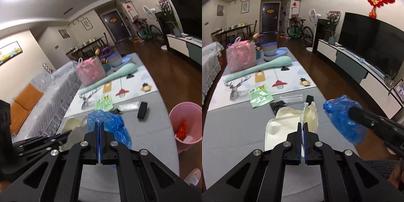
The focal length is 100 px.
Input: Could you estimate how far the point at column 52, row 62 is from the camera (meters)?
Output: 3.14
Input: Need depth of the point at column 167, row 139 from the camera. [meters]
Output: 0.22
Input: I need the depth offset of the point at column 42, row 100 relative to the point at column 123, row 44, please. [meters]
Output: -2.41
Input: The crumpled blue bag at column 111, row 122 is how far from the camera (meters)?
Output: 0.13
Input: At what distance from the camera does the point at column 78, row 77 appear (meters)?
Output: 1.89
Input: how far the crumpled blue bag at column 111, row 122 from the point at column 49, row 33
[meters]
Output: 4.00
